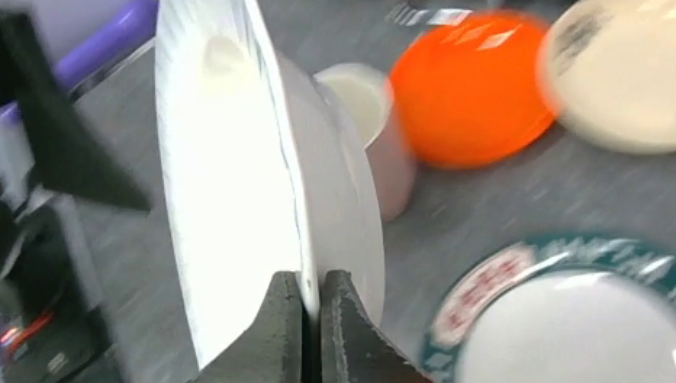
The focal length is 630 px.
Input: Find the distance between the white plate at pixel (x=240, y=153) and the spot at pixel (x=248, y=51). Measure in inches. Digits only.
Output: 2.0
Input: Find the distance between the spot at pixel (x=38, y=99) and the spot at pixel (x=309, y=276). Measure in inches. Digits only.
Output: 9.8
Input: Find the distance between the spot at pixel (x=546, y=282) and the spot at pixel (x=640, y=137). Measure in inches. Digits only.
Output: 5.1
